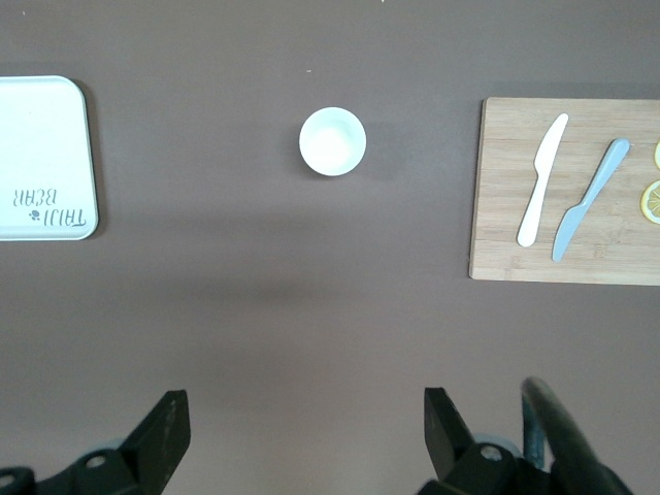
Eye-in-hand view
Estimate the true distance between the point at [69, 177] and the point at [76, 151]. Just about 3.9 centimeters.
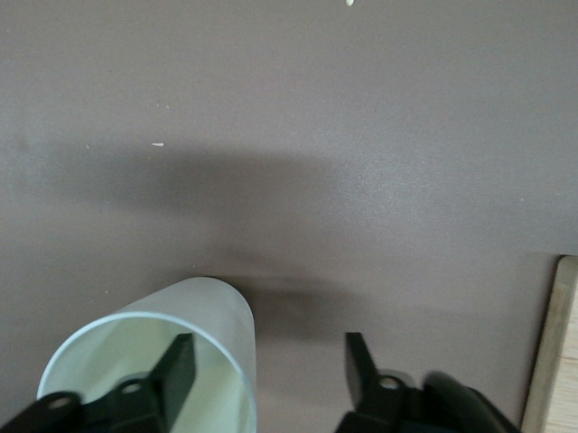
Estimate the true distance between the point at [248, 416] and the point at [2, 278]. Just about 16.6 centimeters.
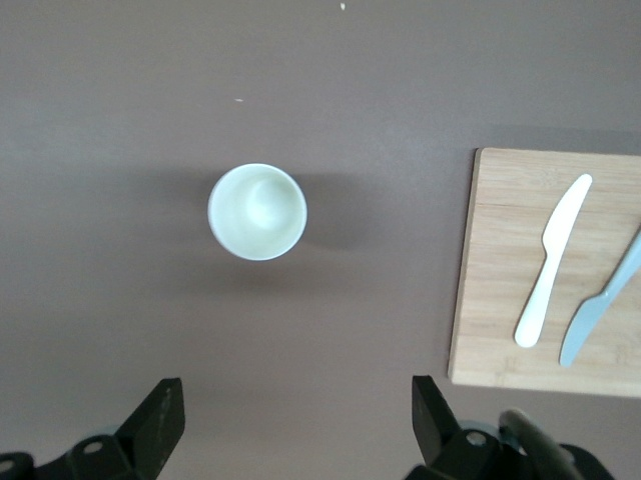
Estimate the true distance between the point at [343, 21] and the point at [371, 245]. Just about 20.9 centimeters.
